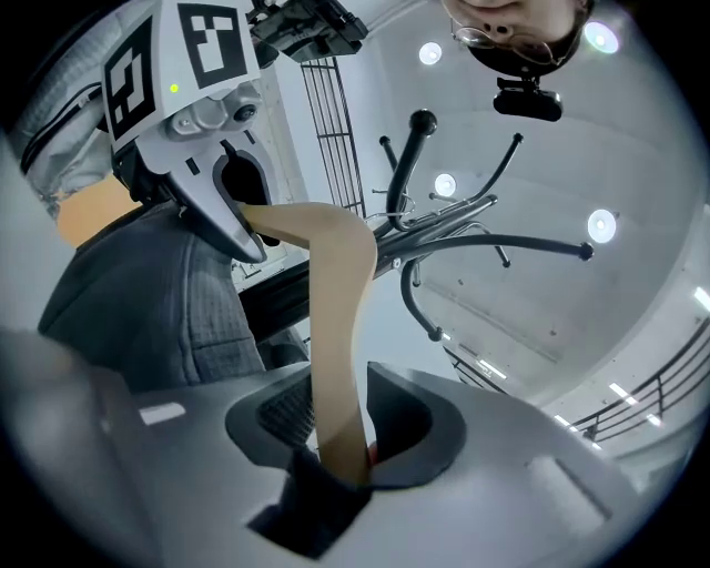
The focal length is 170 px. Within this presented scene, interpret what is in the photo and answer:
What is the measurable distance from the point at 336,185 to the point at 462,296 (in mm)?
5344

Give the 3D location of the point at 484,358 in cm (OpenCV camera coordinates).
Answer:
(508.9, 299.9, 517.3)

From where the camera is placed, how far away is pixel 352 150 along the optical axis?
3.06 meters

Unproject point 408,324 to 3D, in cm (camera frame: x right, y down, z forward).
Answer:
(91.8, 70.6, 263.1)

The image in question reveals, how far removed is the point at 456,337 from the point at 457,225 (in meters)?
7.58

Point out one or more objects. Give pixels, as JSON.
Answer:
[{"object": "hanger", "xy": [336, 322]}]

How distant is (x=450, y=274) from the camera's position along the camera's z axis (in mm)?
5344

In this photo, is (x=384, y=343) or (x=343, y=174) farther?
(x=343, y=174)

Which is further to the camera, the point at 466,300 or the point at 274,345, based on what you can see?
the point at 466,300

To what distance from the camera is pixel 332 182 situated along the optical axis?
3277mm

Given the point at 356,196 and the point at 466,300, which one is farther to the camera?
the point at 466,300

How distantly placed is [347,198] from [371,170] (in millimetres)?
1111

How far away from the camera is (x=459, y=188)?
3.69 metres

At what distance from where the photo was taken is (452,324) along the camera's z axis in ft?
19.98

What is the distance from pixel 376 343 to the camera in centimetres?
239.8

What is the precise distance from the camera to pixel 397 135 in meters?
3.79

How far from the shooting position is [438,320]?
6.66 m

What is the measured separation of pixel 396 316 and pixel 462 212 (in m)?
2.67
